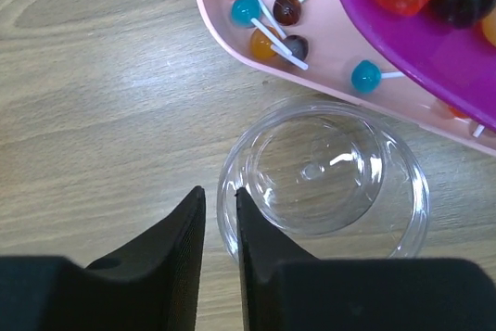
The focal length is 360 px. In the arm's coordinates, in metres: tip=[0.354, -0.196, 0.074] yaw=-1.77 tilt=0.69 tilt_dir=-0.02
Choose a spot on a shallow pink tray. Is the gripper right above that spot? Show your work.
Shallow pink tray: at (337, 45)
Going straight down, the gripper lands at: (236, 164)
Error right in the image ≈ 0.051 m
Error up in the image ≈ 0.063 m
Image right, in the arm's axes = (cos(yaw), sin(yaw)) = (cos(-1.77), sin(-1.77)) = (-0.198, -0.980)
Image up, in the arm's axes = (-sin(yaw), cos(yaw)) = (0.980, -0.198)
Move = error right × image right + error up × image up = 0.051 × (-0.198, -0.980) + 0.063 × (0.980, -0.198) = (0.052, -0.062) m
Target = tip + move = (0.354, -0.196) + (0.052, -0.062) = (0.406, -0.258) m
Distance to move = √(0.052² + (-0.062)²) = 0.081 m
Lined up (within 0.02 m)? 0.081 ≥ 0.02, so no
